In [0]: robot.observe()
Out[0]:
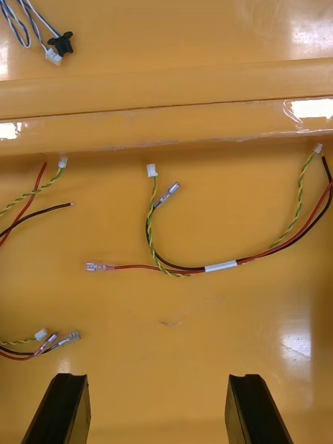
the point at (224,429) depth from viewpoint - 0.262 metres
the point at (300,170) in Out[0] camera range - 0.213 metres
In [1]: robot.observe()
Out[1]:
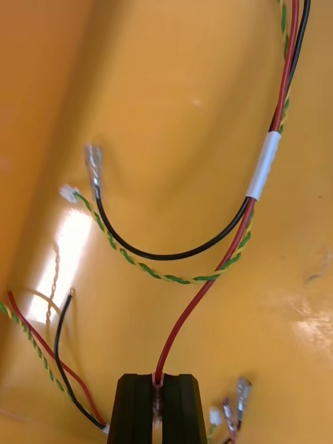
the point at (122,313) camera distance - 0.148 metres
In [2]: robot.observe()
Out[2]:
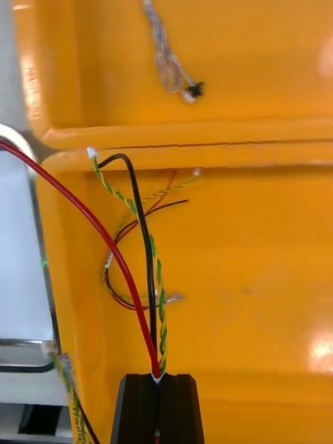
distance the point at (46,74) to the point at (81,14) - 0.084 metres
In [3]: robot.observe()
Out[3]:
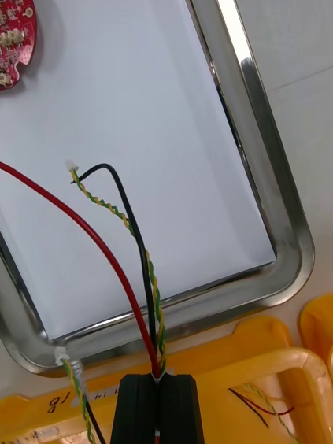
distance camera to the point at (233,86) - 0.226 metres
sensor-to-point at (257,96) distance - 0.214 metres
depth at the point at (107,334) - 0.263 metres
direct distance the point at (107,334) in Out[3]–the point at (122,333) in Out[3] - 0.015 metres
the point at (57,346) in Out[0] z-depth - 0.226 metres
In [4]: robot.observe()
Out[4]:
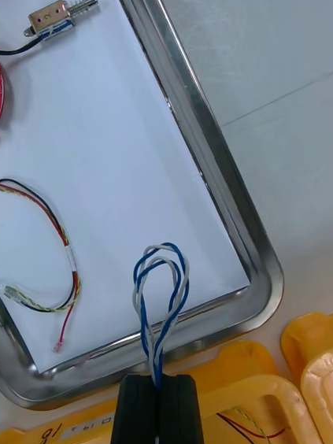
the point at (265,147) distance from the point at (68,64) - 0.172 metres
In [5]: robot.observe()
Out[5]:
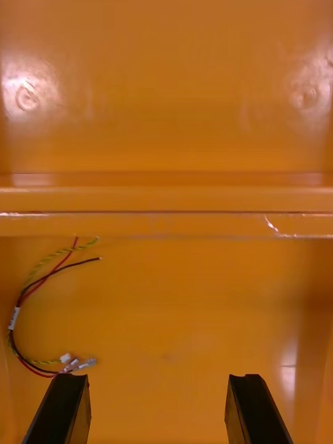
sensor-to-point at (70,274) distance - 0.265 metres
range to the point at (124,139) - 0.243 metres
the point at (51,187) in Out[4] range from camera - 0.262 metres
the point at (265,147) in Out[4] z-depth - 0.253 metres
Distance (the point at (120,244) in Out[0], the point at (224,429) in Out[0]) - 0.190 metres
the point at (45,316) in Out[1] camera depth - 0.150 metres
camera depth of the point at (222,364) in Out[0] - 0.245 metres
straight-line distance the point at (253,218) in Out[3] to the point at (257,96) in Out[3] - 0.093 metres
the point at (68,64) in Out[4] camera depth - 0.249 metres
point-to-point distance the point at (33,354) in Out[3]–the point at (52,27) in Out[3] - 0.262 metres
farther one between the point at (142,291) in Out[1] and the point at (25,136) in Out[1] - the point at (142,291) in Out[1]
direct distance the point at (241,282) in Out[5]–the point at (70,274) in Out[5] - 0.147 metres
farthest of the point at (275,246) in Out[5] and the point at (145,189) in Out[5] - the point at (275,246) in Out[5]
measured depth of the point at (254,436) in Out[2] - 0.316 metres
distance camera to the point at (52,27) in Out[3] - 0.237 metres
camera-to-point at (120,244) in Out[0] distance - 0.217 metres
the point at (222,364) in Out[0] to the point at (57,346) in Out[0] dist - 0.130 metres
